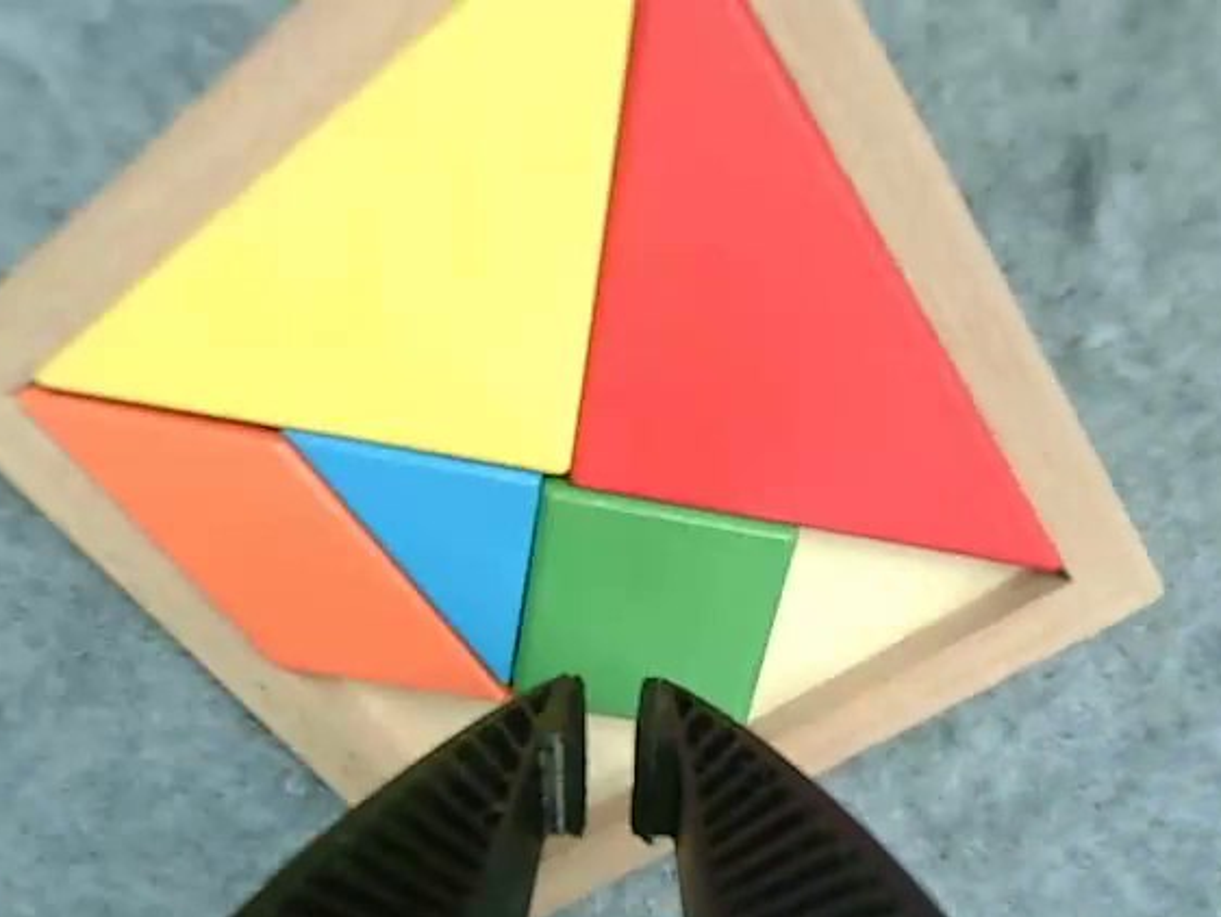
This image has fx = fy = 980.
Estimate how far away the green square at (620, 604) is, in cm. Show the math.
True size ~ 3.4 cm
Opposite edges: (528, 586), (767, 634)
Size in the image = sqrt((767 - 528)**2 + (634 - 586)**2) = 244 px
Distance = focal length * true size / size in the image = 980 * 3.4 / 244 = 13.7 cm
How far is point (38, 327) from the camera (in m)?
0.121
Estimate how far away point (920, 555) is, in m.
0.140
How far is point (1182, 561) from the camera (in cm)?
14.3
